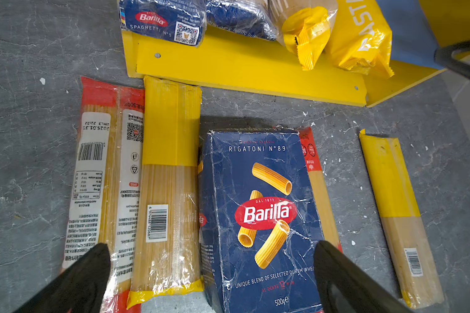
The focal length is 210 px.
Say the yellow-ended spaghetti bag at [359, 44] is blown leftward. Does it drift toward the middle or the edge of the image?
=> the middle
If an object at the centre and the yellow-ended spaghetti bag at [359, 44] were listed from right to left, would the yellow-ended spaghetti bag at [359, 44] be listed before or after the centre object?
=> before
